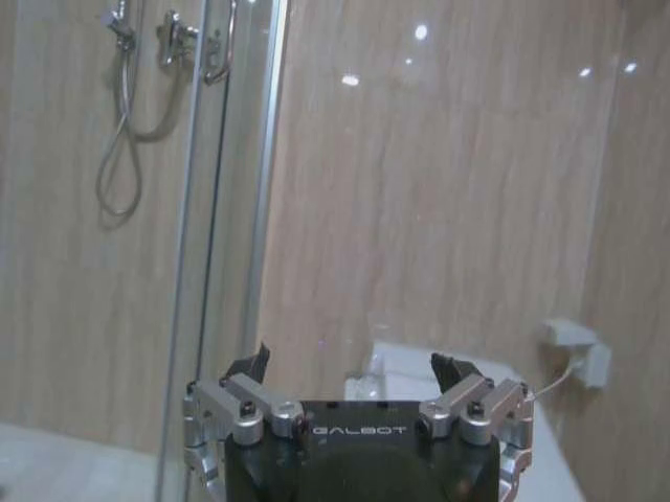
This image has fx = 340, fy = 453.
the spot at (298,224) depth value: 90.4 cm
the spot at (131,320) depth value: 87.5 cm
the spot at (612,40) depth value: 86.2 cm
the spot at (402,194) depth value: 89.6 cm
